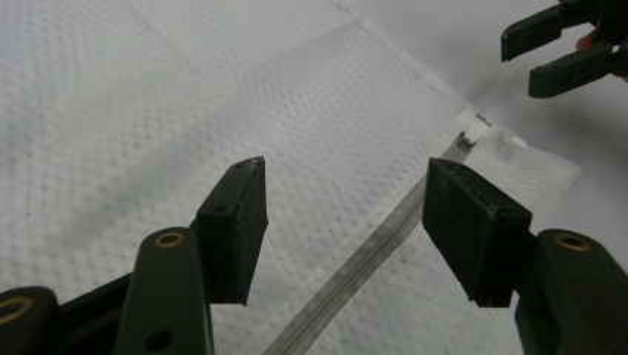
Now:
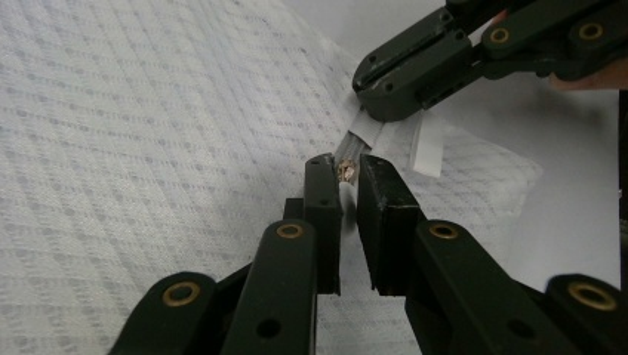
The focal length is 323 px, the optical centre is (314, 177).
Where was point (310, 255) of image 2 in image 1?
on the gripper
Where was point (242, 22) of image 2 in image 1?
[407, 77]
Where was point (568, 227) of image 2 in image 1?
[602, 228]
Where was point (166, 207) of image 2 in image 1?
[376, 154]
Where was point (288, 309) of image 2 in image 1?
on the gripper
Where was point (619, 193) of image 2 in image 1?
out of view
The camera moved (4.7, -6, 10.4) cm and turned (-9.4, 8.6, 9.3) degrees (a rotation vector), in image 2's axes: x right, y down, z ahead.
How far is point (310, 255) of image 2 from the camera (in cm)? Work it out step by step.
In image 1: it moves with the camera, so can't triangulate
Depth by eye ≈ 6.2 cm
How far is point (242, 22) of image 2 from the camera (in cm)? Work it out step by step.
In image 1: (407, 77)
Lens distortion: small
Corrected for the turn = (407, 77) rotated by (9.4, -8.6, -9.3) degrees = (339, 9)
Parallax in x = 339 - 242 = 97 px
Pixels from centre = 339 - 314 = 25 px
Depth = (focal length · move right - pixels from centre · move ahead) / parallax = (323 · 4.7 - 25 · 10.4) / 97 = (1518.1 - 260) / 97 = 1258.1 / 97 = 13.0 cm
